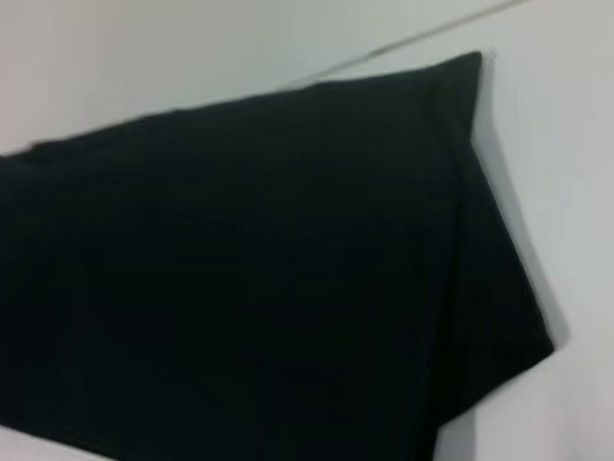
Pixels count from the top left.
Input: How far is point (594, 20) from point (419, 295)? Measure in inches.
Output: ~6.1 inches.
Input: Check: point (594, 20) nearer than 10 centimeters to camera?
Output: No.
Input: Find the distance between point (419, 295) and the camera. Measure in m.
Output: ~0.260 meters.
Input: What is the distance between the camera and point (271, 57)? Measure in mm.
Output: ~400 millimeters.
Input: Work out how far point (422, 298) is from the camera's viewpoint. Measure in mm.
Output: ~259 millimeters.
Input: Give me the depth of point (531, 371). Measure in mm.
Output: ~227 millimeters.
